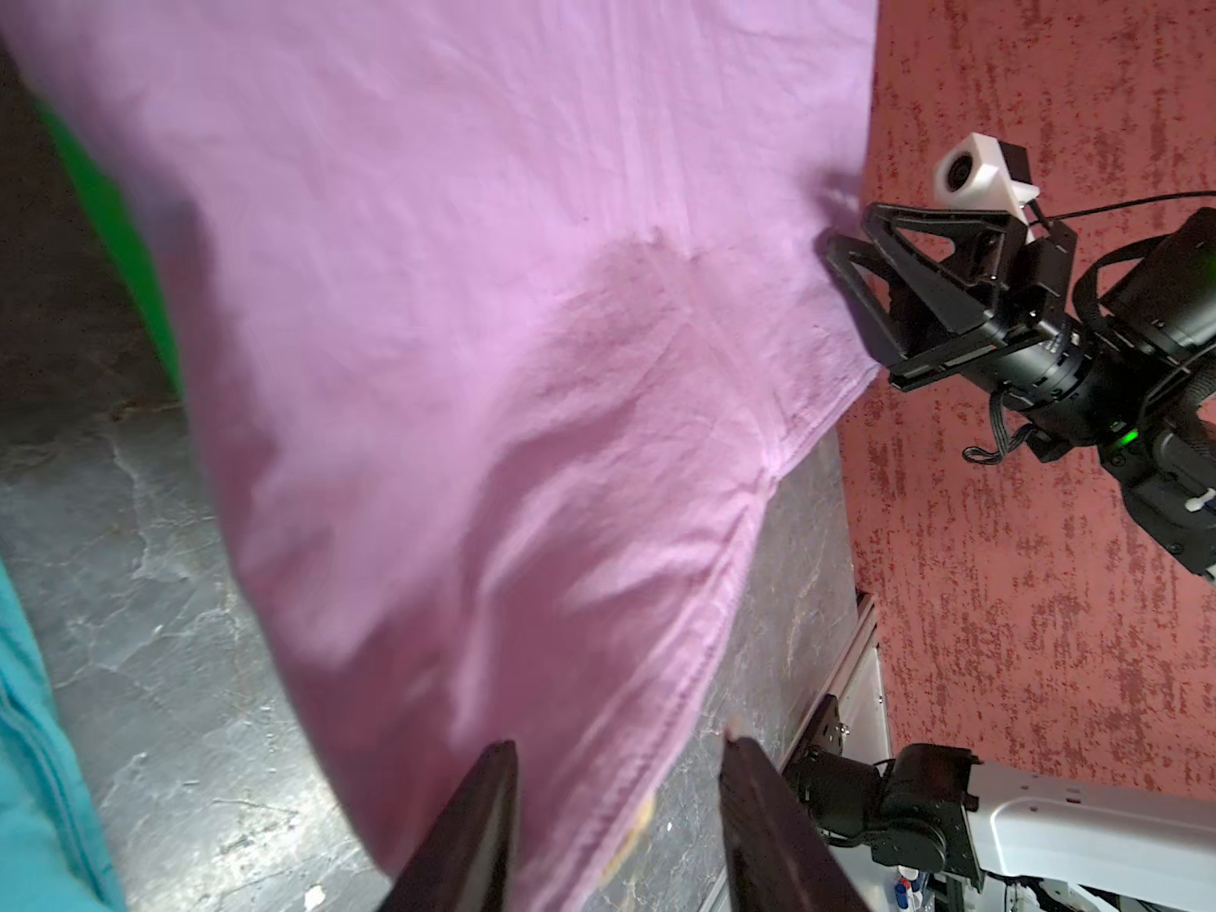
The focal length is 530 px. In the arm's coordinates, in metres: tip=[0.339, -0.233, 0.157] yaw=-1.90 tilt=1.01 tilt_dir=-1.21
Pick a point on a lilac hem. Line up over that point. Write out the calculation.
Lilac hem: pixel (671, 716)
Going straight down, the gripper lands at: (605, 757)
Gap right in the picture ~ 0.018 m
Gap up in the picture ~ 0.003 m
Picture right, in the arm's axes = (cos(yaw), sin(yaw)) = (cos(-1.90), sin(-1.90)) = (-0.323, -0.946)
Picture up, in the arm's axes = (-sin(yaw), cos(yaw)) = (0.946, -0.323)
Move = gap right * picture right + gap up * picture up = 0.018 * (-0.323, -0.946) + 0.003 * (0.946, -0.323) = (-0.003, -0.018) m
New position = tip + move = (0.339, -0.233) + (-0.003, -0.018) = (0.336, -0.251) m
Length of the move = sqrt((-0.003)**2 + (-0.018)**2) = 0.018 m
Already lined up (within 0.02 m)? 0.018 < 0.02, so yes
